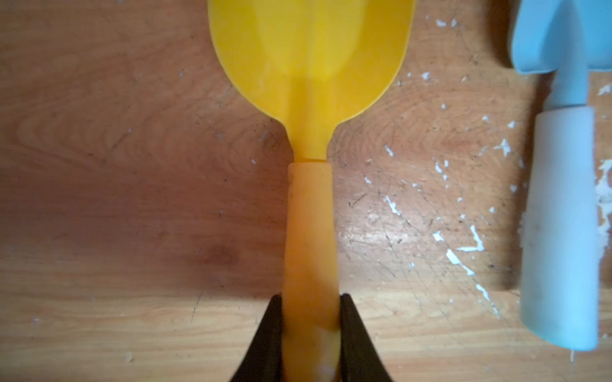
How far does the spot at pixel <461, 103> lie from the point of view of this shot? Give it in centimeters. 10.0 cm
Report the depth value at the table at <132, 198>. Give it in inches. 3.8 in
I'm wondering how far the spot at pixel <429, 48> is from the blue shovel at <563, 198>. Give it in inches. 3.4 in
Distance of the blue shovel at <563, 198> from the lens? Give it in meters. 0.096 m
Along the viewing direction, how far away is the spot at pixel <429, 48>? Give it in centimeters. 9.4 cm
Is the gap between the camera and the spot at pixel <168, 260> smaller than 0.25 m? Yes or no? yes
